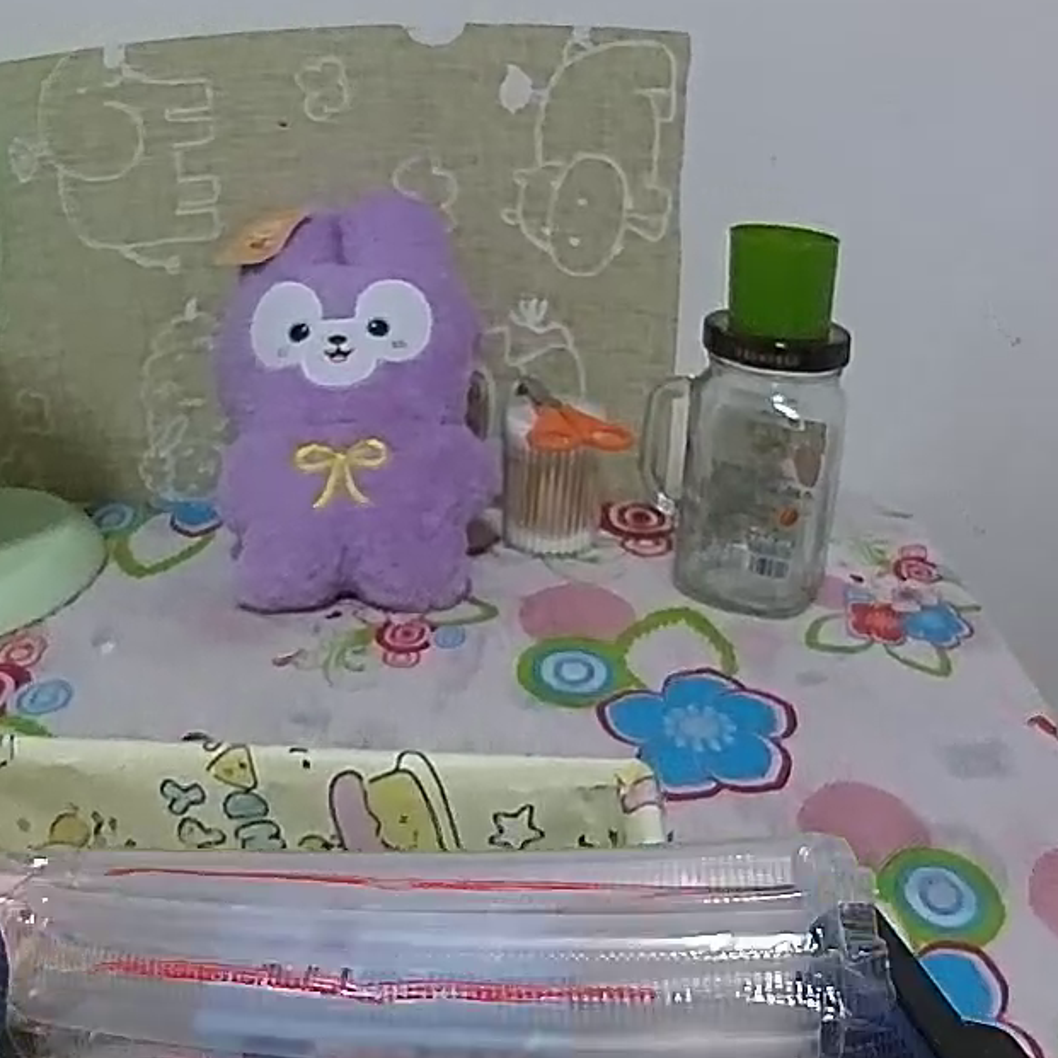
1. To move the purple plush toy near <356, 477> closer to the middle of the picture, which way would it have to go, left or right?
Right.
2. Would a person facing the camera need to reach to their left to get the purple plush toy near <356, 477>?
No.
